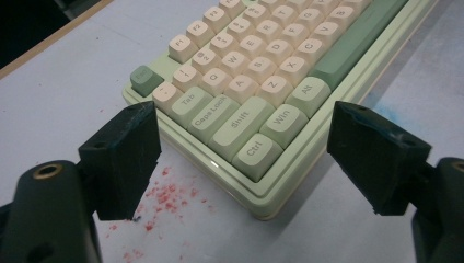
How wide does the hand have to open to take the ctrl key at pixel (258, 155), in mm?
22 millimetres.
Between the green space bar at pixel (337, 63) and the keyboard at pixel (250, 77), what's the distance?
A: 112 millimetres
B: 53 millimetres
B
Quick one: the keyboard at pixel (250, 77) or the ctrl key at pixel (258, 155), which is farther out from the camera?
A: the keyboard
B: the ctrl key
A
